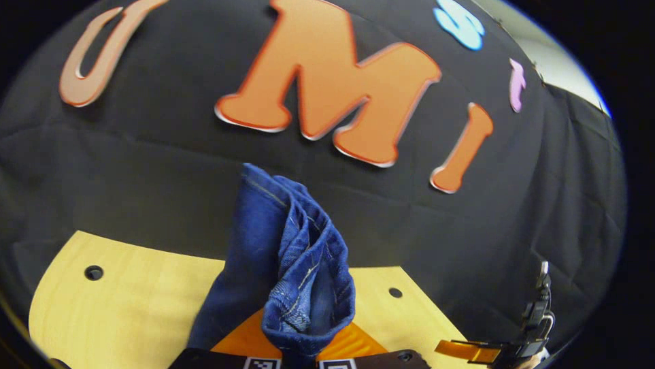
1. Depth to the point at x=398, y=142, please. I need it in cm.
43.8
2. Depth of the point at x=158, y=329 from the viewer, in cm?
22.2
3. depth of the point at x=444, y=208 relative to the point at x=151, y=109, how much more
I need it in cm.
34.9
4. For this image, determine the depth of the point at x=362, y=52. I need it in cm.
31.9
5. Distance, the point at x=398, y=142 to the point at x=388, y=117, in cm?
6.8
